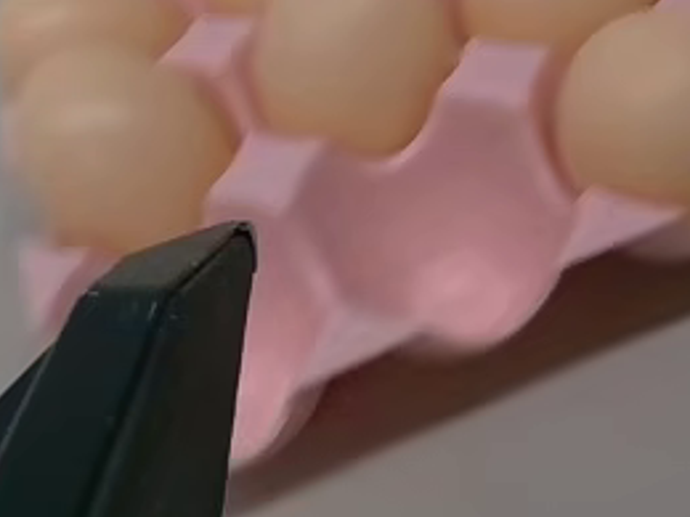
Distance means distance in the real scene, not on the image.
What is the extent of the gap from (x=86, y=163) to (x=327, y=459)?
0.224 ft

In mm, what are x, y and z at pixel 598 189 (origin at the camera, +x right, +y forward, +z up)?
(42, 170, 11)

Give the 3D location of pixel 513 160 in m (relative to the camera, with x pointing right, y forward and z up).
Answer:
(0.031, 0.188, 0.018)

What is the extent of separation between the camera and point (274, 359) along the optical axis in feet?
0.59

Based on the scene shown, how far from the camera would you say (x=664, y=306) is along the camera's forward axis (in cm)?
19.4

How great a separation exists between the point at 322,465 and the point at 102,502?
123 millimetres

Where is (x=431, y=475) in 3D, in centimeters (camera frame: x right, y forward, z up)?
(1.5, 17.8, -3.7)

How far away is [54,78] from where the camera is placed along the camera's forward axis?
199 millimetres

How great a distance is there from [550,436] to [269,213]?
6.2 centimetres

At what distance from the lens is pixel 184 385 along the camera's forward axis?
7.9cm

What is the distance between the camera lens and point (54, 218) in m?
0.19

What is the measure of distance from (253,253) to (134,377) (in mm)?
37

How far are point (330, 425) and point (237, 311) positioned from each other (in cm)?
9.4

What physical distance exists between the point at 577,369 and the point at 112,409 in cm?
13.2

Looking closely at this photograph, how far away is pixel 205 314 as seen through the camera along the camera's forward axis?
8.6 centimetres

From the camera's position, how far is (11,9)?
0.738 ft

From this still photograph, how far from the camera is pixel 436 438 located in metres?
0.18

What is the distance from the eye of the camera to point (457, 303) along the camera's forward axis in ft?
0.59
